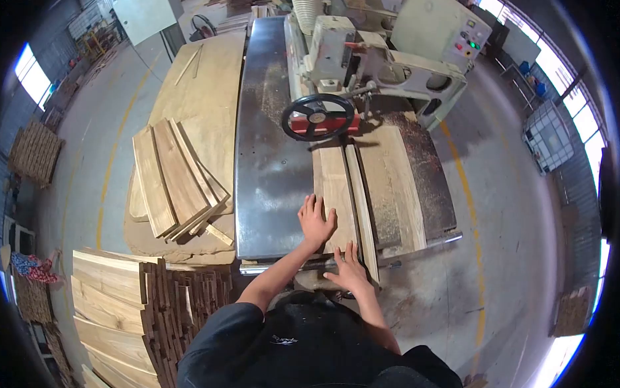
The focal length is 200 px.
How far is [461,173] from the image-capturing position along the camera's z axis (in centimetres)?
183.5

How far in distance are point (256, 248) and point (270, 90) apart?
70.5cm

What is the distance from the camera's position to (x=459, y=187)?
1.823 meters

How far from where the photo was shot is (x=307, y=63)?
59.8cm

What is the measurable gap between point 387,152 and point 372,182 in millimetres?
144

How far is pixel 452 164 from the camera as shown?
1886 millimetres

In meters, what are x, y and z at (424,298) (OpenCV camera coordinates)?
(0.995, 0.893, 1.387)

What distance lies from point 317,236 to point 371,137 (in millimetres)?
467

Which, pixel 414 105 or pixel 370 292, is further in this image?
pixel 414 105

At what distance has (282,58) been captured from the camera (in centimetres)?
95.2

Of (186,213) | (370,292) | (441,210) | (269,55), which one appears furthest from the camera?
(269,55)

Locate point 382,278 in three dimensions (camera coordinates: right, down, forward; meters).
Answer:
(0.576, 0.665, 1.445)

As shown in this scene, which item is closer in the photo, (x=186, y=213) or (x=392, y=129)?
(x=186, y=213)

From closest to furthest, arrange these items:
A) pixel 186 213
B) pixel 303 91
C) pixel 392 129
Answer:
pixel 186 213 < pixel 303 91 < pixel 392 129

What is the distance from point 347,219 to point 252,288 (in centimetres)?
39.3

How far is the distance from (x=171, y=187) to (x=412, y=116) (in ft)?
3.638

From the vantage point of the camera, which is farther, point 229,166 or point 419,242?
point 229,166

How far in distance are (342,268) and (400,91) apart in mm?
735

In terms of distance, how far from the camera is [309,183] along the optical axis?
2.396ft

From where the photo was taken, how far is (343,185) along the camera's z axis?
2.315ft

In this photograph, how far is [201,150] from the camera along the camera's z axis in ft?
2.511

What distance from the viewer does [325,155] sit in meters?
0.734

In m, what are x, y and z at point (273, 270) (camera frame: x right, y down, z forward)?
(-0.086, 0.183, 0.457)
